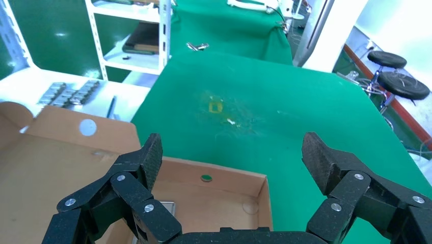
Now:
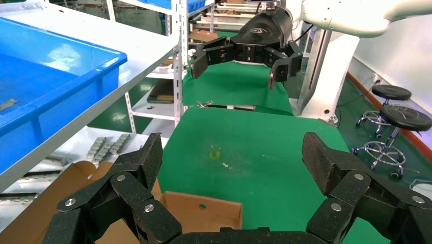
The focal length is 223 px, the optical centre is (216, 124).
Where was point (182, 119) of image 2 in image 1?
[169, 62]
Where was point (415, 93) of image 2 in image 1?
[409, 61]
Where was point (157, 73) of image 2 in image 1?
[135, 13]
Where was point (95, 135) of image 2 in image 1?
[49, 80]
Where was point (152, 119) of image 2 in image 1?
[129, 72]
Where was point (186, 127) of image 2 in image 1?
[175, 72]
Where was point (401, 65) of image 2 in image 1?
[399, 31]
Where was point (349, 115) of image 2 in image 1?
hidden
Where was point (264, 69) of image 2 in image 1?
[265, 16]
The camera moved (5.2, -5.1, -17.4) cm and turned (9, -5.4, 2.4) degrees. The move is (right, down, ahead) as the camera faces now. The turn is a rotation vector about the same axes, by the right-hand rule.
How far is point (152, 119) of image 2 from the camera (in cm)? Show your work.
Match in image 1: (129, 72)
Lens distortion: small
Without the rotation = (129, 72) rotated by (-9, 5.4, -2.4) degrees = (153, 112)
Disparity in y = 112 - 119 = -7 px, too small to triangulate
Estimated depth ≈ 208.0 cm
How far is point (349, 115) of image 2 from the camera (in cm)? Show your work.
Match in image 1: hidden, so can't triangulate
Estimated depth ≈ 250.6 cm
